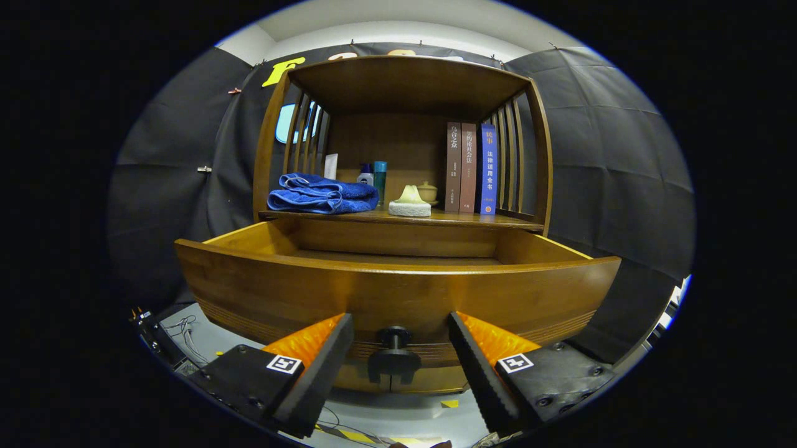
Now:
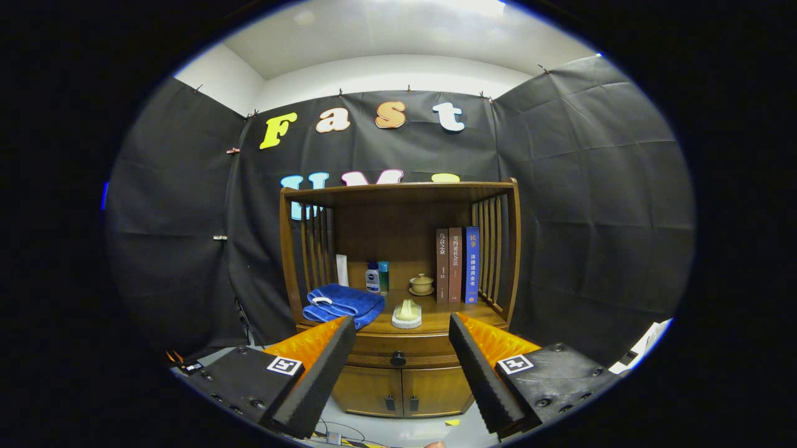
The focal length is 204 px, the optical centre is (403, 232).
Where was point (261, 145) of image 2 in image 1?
[264, 84]
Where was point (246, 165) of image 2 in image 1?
[245, 101]
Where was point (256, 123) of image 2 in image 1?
[263, 68]
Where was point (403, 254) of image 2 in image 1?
[405, 162]
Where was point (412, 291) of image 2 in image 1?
hidden
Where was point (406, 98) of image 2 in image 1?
[417, 48]
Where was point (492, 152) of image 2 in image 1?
hidden
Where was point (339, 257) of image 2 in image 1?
[328, 158]
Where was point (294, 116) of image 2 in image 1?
[302, 59]
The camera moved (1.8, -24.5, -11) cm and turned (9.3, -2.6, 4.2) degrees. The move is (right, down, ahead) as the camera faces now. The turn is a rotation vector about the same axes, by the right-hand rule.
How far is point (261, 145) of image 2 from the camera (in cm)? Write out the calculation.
Match in image 1: (264, 84)
Lens distortion: too large to triangulate
Depth by eye ≈ 104.8 cm
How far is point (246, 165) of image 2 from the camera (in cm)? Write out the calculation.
Match in image 1: (245, 101)
Lens distortion: too large to triangulate
Depth by eye ≈ 102.7 cm
